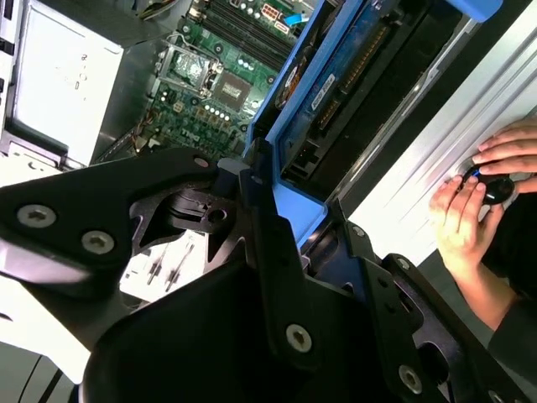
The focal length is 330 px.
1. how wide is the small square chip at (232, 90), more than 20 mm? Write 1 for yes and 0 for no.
1
